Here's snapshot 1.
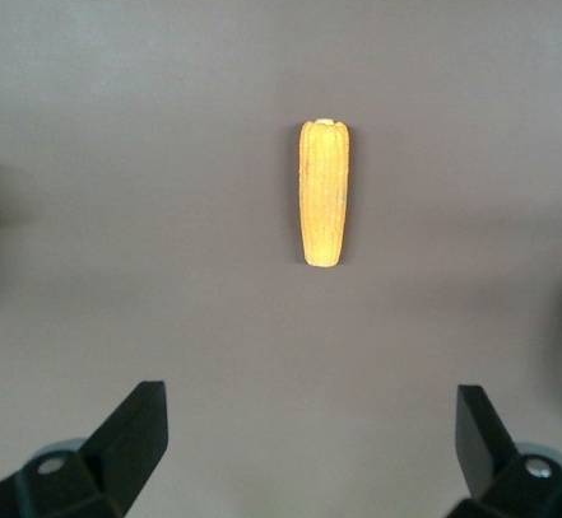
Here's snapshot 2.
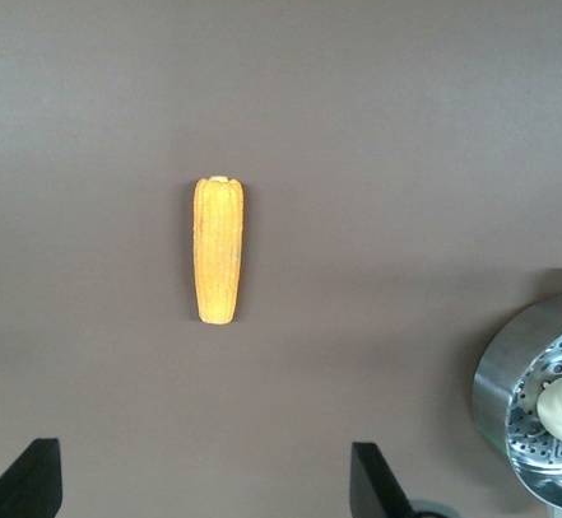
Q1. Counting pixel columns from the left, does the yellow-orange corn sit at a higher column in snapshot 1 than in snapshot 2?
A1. yes

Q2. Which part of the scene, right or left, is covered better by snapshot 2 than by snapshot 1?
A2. right

